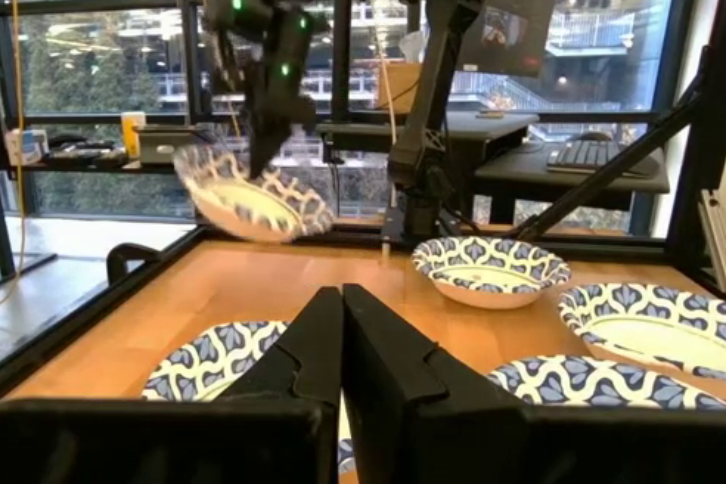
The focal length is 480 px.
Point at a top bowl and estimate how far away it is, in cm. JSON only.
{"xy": [490, 272], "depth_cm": 63.8}
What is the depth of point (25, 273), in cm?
295.7
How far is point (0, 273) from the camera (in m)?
2.89
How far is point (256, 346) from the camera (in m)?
0.42
